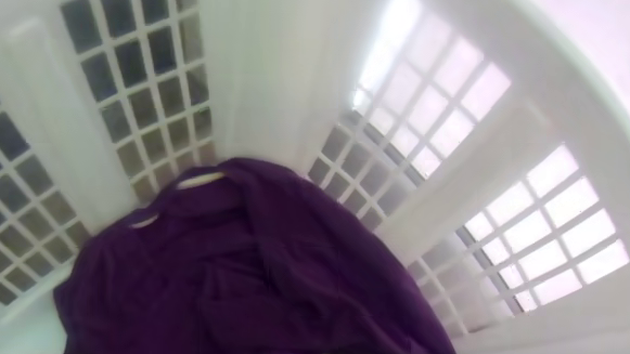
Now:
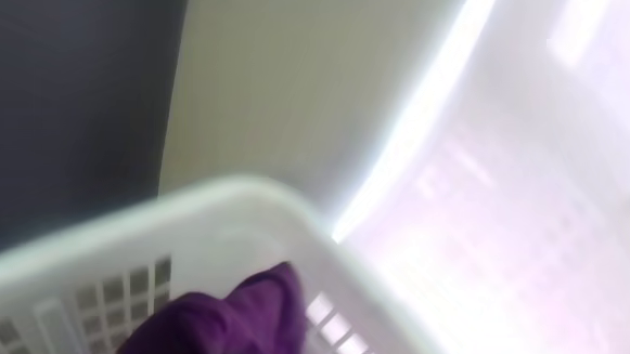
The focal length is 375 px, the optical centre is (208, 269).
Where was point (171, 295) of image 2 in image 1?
[204, 23]
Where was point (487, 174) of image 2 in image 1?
out of view
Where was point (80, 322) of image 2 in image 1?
[78, 64]
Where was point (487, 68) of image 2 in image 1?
out of view
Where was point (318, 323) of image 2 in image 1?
[411, 32]
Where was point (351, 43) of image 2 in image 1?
out of view
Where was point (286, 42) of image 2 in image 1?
out of view
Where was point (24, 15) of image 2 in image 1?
out of view
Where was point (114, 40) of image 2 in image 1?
out of view
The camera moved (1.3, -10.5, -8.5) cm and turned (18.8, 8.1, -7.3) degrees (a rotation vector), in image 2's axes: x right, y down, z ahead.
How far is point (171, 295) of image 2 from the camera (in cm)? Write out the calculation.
In image 1: (204, 23)
Lens distortion: too large to triangulate
Depth by eye ≈ 31.9 cm
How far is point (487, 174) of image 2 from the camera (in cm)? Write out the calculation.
In image 1: out of view, so can't triangulate
Depth by eye ≈ 34.6 cm
